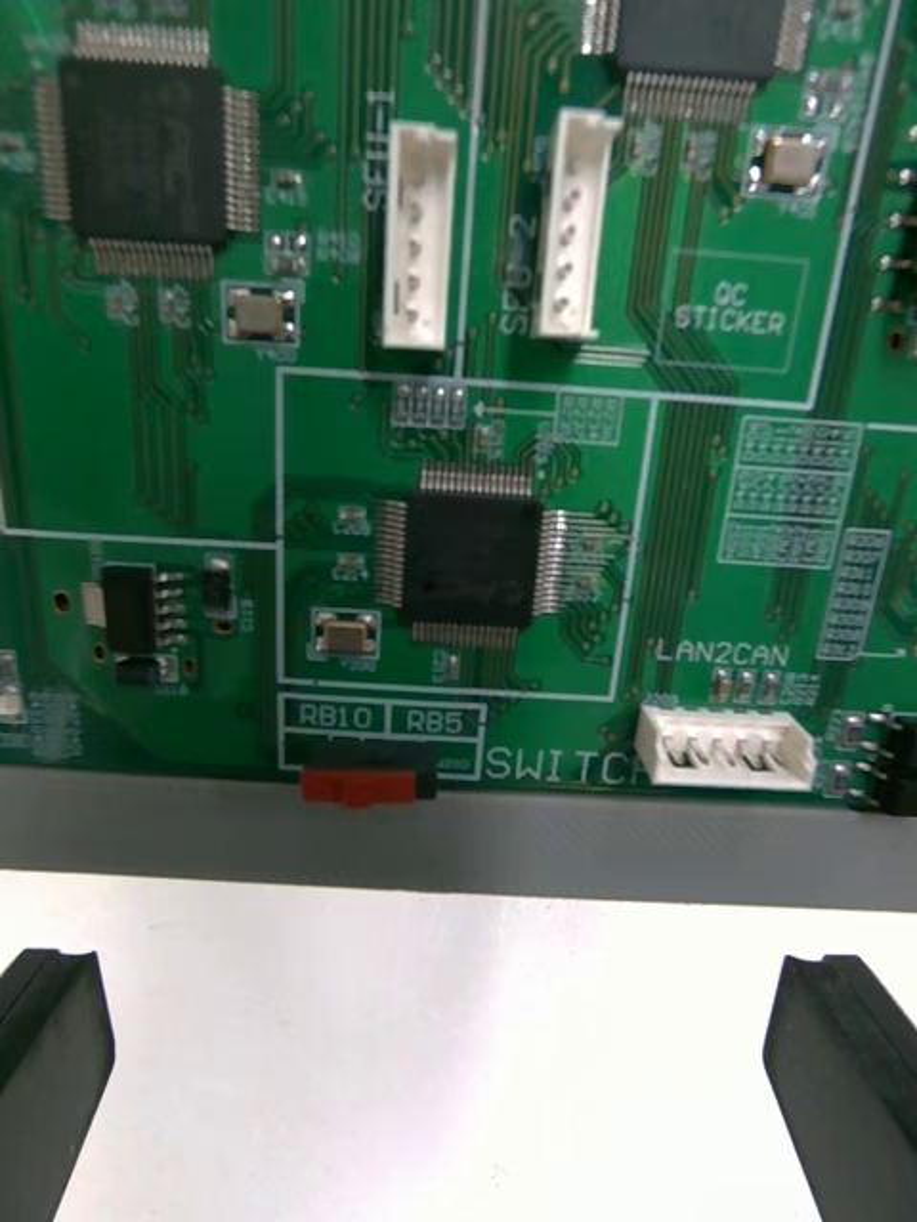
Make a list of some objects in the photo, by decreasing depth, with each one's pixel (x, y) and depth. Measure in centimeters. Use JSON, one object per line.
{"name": "gray base plate", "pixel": [654, 850], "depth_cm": 6.5}
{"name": "green circuit board", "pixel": [493, 386], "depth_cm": 5.2}

